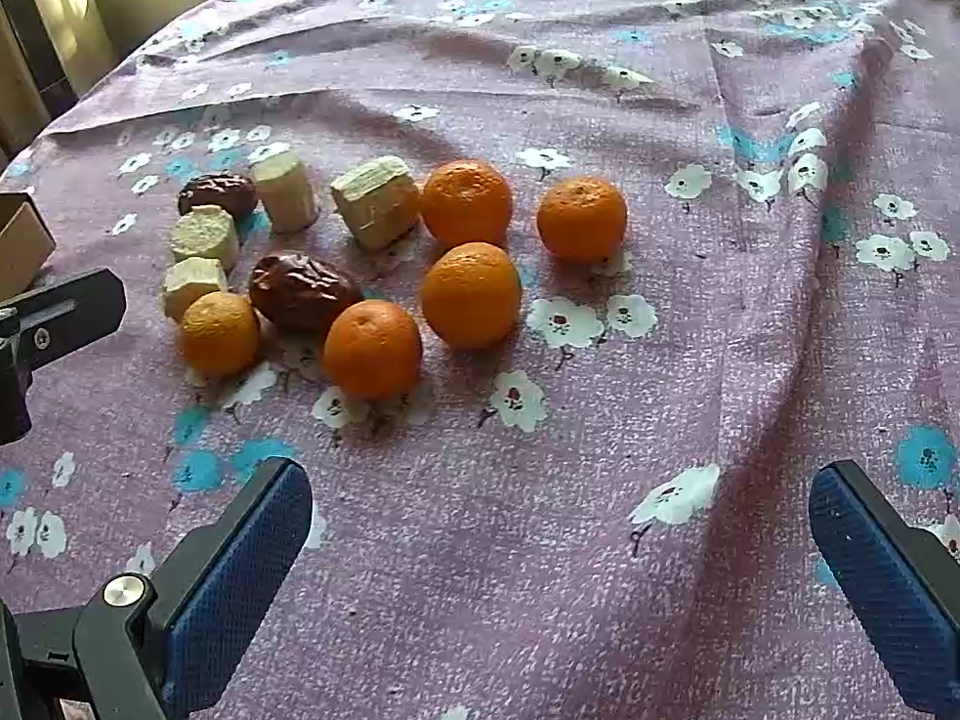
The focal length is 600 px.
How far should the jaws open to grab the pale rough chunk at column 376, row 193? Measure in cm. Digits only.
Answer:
3.3
